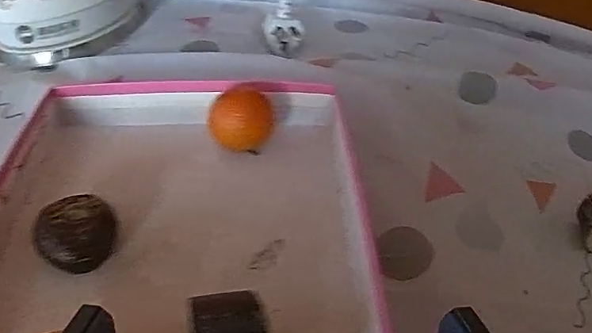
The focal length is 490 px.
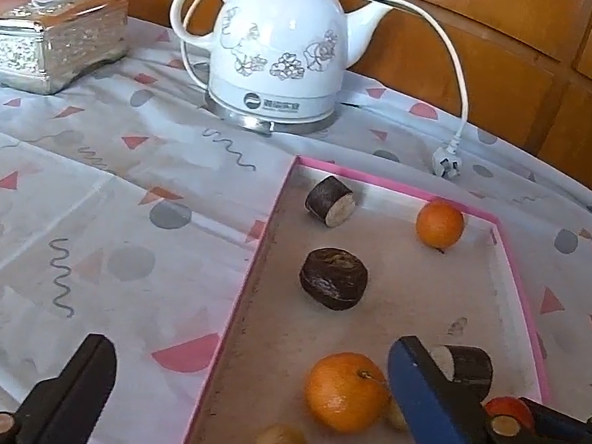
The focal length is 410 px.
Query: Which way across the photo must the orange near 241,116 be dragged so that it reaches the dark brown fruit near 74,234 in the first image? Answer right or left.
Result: left
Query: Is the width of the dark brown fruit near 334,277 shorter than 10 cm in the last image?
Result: yes
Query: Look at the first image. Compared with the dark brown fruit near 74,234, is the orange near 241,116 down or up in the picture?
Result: up
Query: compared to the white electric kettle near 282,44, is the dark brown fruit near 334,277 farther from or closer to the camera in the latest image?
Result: closer
